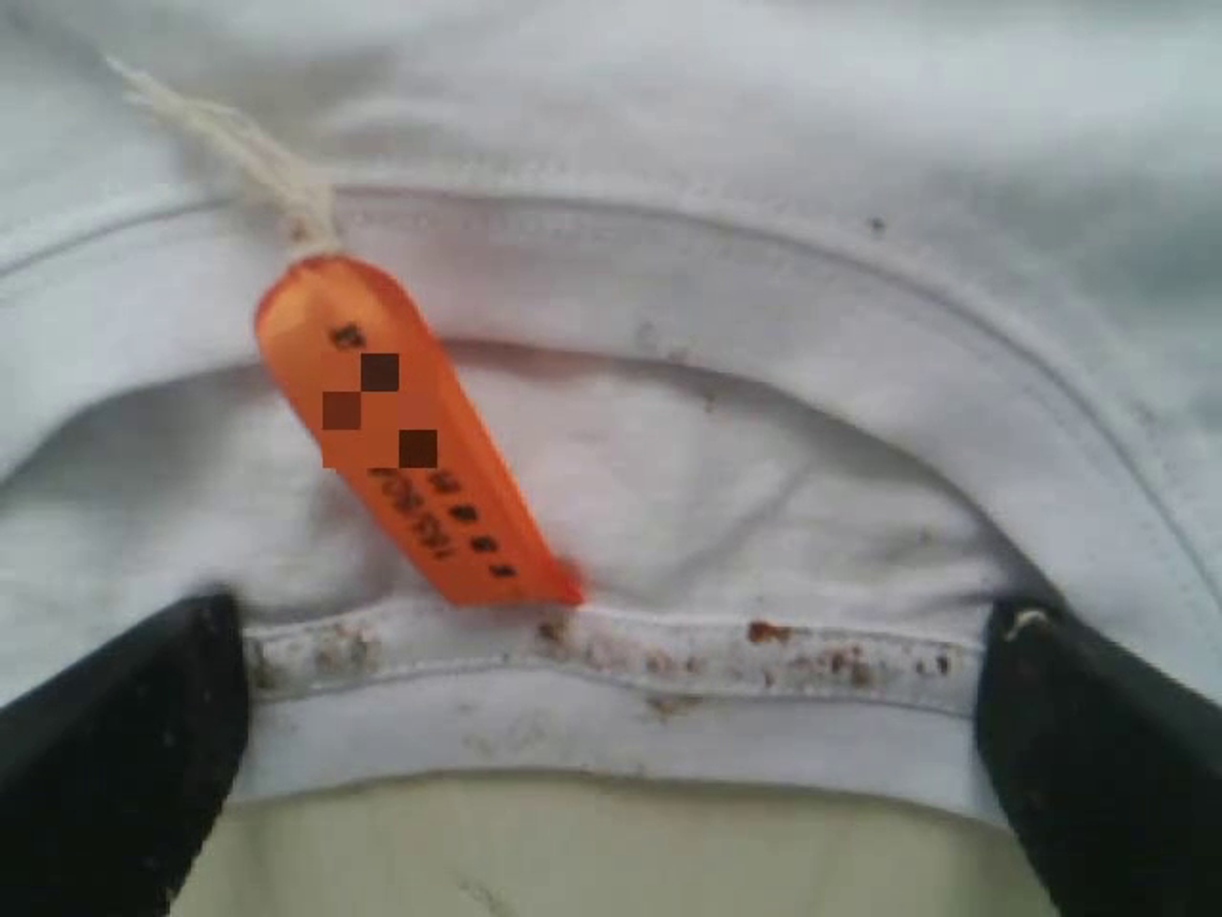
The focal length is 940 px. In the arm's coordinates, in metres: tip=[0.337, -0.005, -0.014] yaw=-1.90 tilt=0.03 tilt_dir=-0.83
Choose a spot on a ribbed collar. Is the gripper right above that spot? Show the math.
Ribbed collar: at (631, 671)
Going straight down, the gripper lands at: (619, 641)
Offset right in the image ≈ 0.002 m
Offset up in the image ≈ -0.005 m
Image right, in the arm's axes = (cos(yaw), sin(yaw)) = (cos(-1.90), sin(-1.90)) = (-0.323, -0.946)
Image up, in the arm's axes = (-sin(yaw), cos(yaw)) = (0.946, -0.323)
Move = offset right · image right + offset up · image up = 0.002 · (-0.323, -0.946) + (-0.005) · (0.946, -0.323) = (-0.005, 0.000) m
New position = tip + move = (0.337, -0.005) + (-0.005, 0.000) = (0.332, -0.005) m
Length of the move = √((-0.005)² + 0.000²) = 0.005 m
Lined up (within 0.02 m)? 0.005 < 0.02, so yes
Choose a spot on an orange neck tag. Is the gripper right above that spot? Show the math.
Orange neck tag: at (413, 440)
Going straight down, the gripper lands at: (619, 641)
Offset right in the image ≈ -0.024 m
Offset up in the image ≈ 0.032 m
Image right, in the arm's axes = (cos(yaw), sin(yaw)) = (cos(-1.90), sin(-1.90)) = (-0.323, -0.946)
Image up, in the arm's axes = (-sin(yaw), cos(yaw)) = (0.946, -0.323)
Move = offset right · image right + offset up · image up = -0.024 · (-0.323, -0.946) + 0.032 · (0.946, -0.323) = (0.038, 0.012) m
New position = tip + move = (0.337, -0.005) + (0.038, 0.012) = (0.375, 0.007) m
Length of the move = √(0.038² + 0.012²) = 0.040 m
Lined up (within 0.02 m)? 0.040 ≥ 0.02, so no
